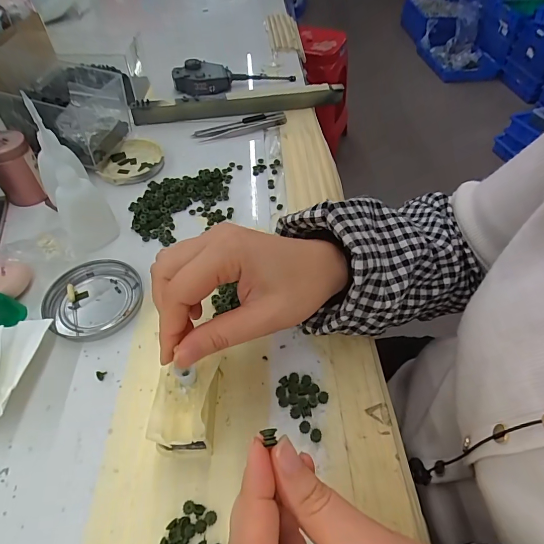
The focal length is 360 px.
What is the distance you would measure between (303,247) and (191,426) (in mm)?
130

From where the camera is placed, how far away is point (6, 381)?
0.245 m

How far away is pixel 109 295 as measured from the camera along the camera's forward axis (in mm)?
320

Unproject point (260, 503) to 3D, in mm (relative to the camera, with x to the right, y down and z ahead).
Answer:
(-4, 89, 140)

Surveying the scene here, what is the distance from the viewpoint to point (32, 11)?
1.763 ft

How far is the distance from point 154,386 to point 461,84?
285.6 cm

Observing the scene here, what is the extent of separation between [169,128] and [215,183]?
0.149m

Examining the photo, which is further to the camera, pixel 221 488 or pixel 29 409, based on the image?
pixel 29 409

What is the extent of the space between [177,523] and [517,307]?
24.1cm

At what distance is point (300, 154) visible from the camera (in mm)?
461

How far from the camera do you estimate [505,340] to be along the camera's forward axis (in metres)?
0.221

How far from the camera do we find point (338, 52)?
1.537 meters

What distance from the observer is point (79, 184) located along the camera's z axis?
12.59 inches

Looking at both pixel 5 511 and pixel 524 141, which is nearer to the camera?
pixel 5 511

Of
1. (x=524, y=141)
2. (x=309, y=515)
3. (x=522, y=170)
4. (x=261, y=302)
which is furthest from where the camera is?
(x=524, y=141)

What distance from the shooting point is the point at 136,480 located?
23.2 cm

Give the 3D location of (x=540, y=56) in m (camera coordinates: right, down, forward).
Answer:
(1.488, -1.195, 2.023)

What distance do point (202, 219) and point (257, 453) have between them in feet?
0.897

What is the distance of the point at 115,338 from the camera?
11.58 inches

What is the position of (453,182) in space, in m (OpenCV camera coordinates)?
(1.222, -0.602, 2.458)

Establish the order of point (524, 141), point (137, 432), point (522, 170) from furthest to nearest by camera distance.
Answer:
1. point (524, 141)
2. point (522, 170)
3. point (137, 432)

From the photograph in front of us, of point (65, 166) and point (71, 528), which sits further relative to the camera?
point (65, 166)

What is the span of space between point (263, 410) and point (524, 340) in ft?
0.560
